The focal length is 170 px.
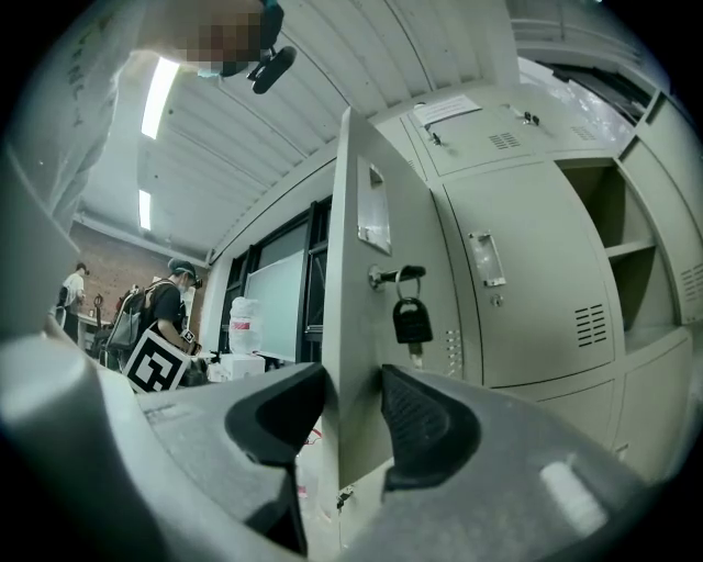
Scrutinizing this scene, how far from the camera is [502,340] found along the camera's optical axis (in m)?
0.21

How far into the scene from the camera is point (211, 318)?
9.142 ft

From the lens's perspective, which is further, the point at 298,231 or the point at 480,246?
the point at 298,231

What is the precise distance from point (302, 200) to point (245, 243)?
66.62 inches

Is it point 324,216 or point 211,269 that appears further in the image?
point 211,269

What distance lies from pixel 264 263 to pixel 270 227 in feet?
2.05

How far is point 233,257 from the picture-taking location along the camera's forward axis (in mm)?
3360

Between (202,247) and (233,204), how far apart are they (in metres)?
2.23

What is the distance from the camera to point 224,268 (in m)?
3.20

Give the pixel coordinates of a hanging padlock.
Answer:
(411, 322)

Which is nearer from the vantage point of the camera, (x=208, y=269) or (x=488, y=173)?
(x=488, y=173)

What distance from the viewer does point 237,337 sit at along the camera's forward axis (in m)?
1.17

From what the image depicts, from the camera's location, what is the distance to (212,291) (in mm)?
2977

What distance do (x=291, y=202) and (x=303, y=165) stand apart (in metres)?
0.49

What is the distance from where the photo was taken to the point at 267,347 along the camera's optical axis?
1896 mm

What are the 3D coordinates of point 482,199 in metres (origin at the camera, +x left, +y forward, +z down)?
(-0.274, 0.276, -0.172)

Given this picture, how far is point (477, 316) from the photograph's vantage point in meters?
0.24

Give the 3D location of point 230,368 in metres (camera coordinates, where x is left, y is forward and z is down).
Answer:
(0.936, 1.013, 0.670)
